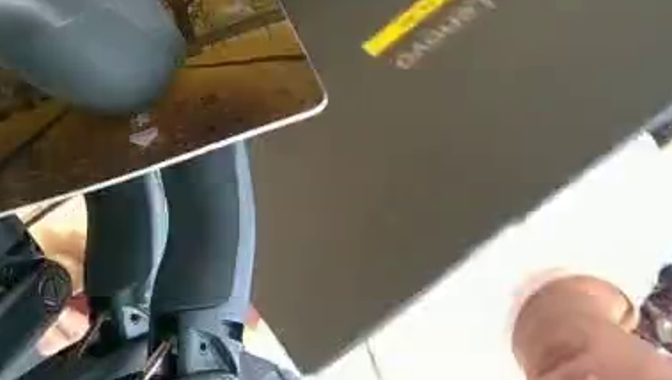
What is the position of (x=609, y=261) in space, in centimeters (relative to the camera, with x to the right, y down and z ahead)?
(30.7, 8.6, 96.7)

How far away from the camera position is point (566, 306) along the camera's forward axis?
2.975 feet

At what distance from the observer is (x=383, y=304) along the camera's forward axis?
0.389 metres

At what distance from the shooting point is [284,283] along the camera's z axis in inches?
16.34

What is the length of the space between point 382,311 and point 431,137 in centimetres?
10.2

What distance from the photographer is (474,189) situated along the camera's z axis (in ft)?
1.336

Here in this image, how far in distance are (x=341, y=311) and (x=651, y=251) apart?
683 millimetres

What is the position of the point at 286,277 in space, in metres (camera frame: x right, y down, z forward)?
(-0.028, 0.048, 0.416)

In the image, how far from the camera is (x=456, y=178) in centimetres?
41.4

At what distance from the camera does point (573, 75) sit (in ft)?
1.390

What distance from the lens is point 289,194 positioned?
0.445 m

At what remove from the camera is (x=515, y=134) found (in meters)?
0.417

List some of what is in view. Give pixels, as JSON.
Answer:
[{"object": "glossy printed card", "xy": [238, 68]}]

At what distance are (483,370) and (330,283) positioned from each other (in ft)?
1.968
